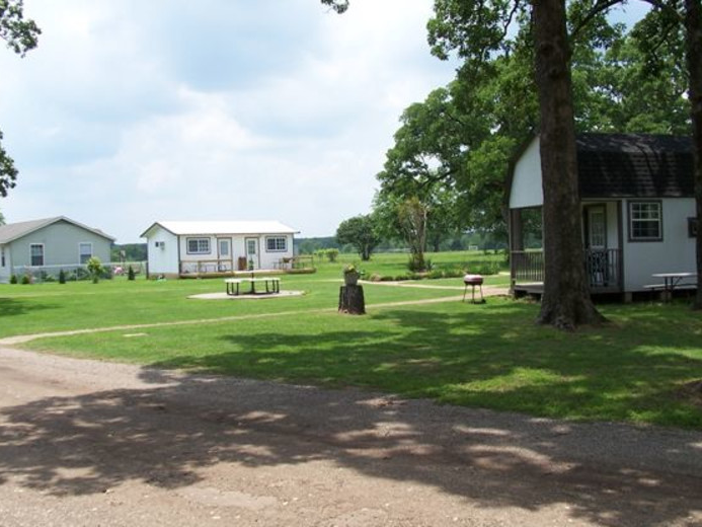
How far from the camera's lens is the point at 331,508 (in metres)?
4.85

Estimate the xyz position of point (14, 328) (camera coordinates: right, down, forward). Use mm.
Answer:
(-8257, 1604, 17686)

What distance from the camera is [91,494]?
5346 mm

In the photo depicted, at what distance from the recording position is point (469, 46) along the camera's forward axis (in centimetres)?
1907

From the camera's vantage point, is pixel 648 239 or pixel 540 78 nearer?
pixel 540 78

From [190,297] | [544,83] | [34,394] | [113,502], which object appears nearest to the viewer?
[113,502]

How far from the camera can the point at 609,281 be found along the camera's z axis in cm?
1994

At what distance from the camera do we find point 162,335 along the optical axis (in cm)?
1497

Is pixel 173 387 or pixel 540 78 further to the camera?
pixel 540 78

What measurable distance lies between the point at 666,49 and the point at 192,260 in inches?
1318

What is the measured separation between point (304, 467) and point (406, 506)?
47.6 inches

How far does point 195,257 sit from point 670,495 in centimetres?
4460

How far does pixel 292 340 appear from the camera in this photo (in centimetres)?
1375

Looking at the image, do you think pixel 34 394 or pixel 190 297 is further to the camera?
pixel 190 297

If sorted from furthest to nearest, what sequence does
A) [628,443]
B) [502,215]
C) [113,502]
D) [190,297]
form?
[502,215], [190,297], [628,443], [113,502]

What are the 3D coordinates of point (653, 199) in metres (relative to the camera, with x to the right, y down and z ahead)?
(8.25, -1.75, 19.93)

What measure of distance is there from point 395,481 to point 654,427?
2728 mm

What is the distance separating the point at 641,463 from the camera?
5.57 metres

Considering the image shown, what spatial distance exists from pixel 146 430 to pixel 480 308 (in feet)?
42.5

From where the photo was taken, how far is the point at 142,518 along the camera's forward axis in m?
4.80

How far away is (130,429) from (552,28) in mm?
11506

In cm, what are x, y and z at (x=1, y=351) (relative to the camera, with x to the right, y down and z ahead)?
(-670, 168, 1380)

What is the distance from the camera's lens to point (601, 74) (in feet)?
143
